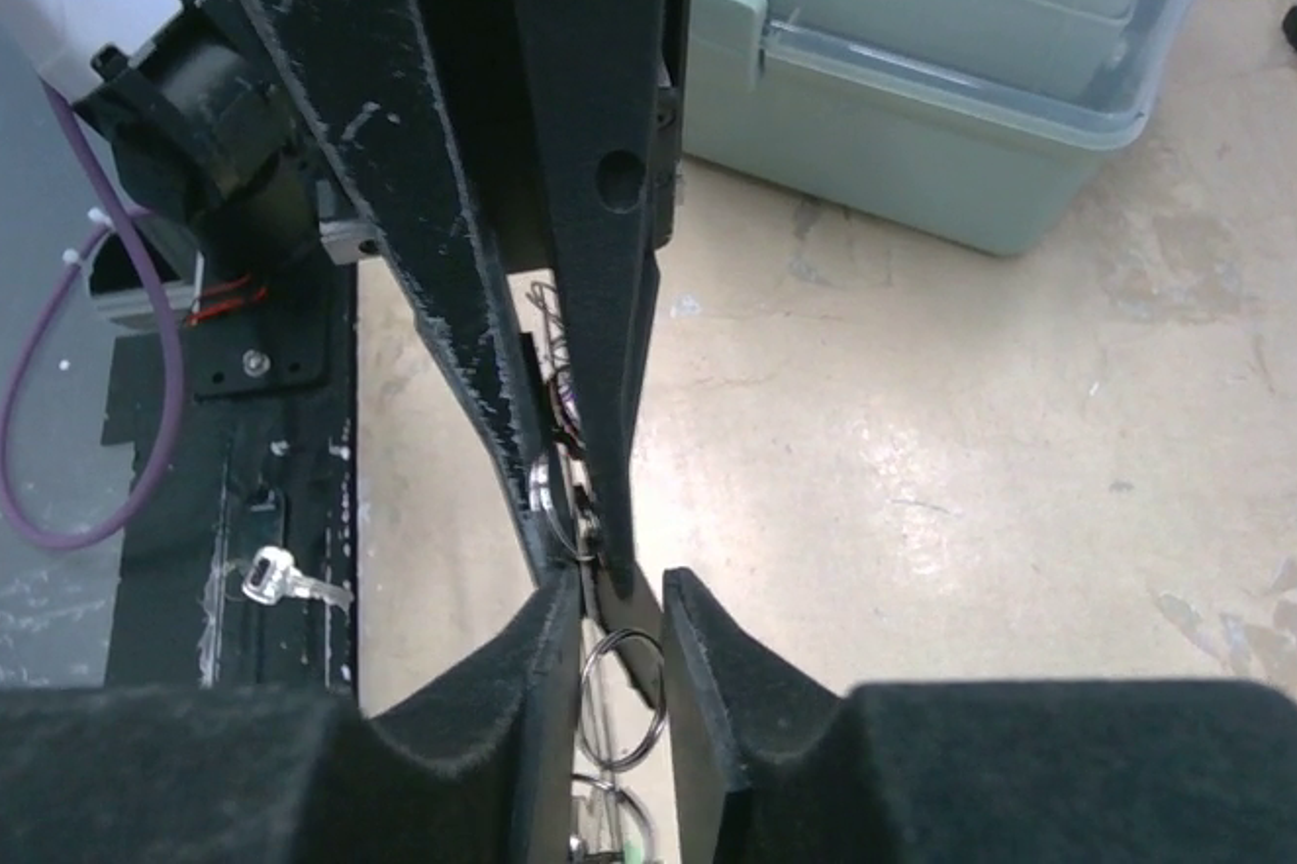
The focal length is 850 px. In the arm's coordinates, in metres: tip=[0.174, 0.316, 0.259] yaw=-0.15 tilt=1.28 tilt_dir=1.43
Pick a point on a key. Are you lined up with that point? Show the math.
Key: pixel (273, 580)
Spot straight below the gripper: (624, 570)
Offset right in the image ≈ -0.175 m
Offset up in the image ≈ 0.063 m
Image right, in the arm's axes = (cos(yaw), sin(yaw)) = (cos(-0.15), sin(-0.15)) = (0.989, -0.149)
Image up, in the arm's axes = (-sin(yaw), cos(yaw)) = (0.149, 0.989)
Move = offset right × image right + offset up × image up = -0.175 × (0.989, -0.149) + 0.063 × (0.149, 0.989) = (-0.164, 0.088) m
Target = tip + move = (0.174, 0.316) + (-0.164, 0.088) = (0.010, 0.404) m
Length of the move = √((-0.164)² + 0.088²) = 0.186 m
Lined up (within 0.02 m)? 0.186 ≥ 0.02, so no
